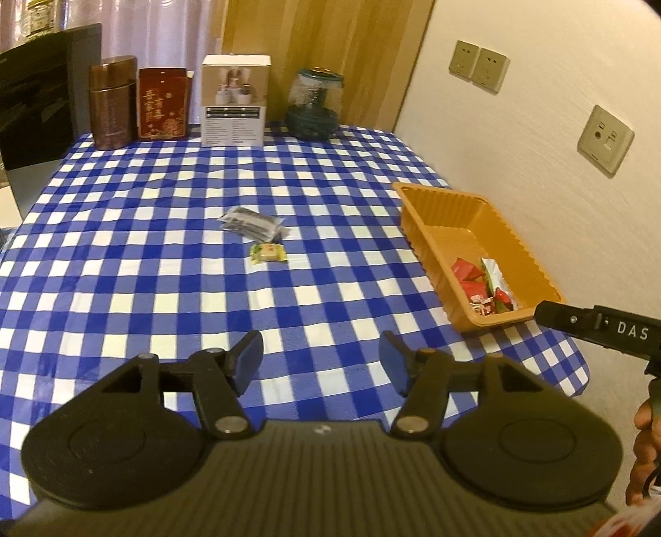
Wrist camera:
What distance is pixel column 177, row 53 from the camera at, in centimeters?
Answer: 112 cm
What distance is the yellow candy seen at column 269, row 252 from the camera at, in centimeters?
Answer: 39 cm
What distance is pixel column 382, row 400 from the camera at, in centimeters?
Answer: 28 cm
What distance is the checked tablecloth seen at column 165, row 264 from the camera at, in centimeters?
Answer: 36 cm
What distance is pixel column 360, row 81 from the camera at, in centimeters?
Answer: 72 cm
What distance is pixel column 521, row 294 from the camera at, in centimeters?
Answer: 42 cm
